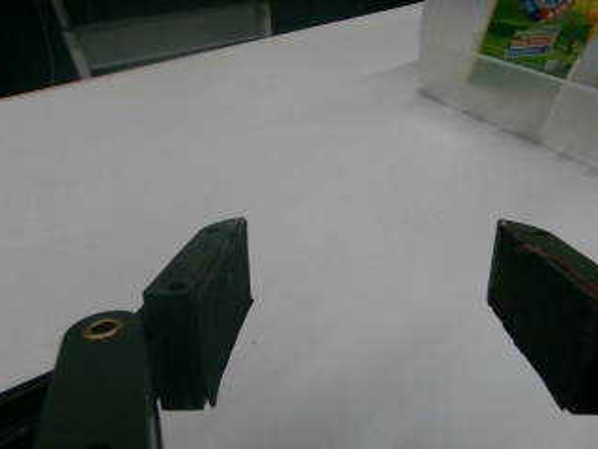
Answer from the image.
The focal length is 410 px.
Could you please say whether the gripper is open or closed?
The gripper is open, with a clear gap between its two dark jaws.
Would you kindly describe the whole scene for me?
Two dark gripper jaws reach over a plain white surface, with nothing held between them. At the top right is a translucent plastic container with a colourful, mostly green label or picture. The background beyond the surface's far edge is dark.
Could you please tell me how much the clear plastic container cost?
I'm sorry, but the photo doesn't show what the container cost, so I can't tell.
What's the distance to the container seen at (587, 120) from the camera position in m?
0.261
How far is the spot at pixel (341, 380) located from the spot seen at (552, 28) in m?
0.286
